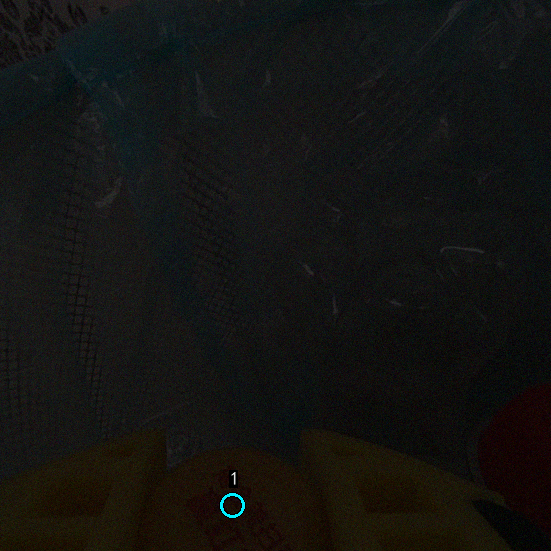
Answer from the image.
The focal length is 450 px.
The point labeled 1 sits 26 mm from the gripper's fingertips.
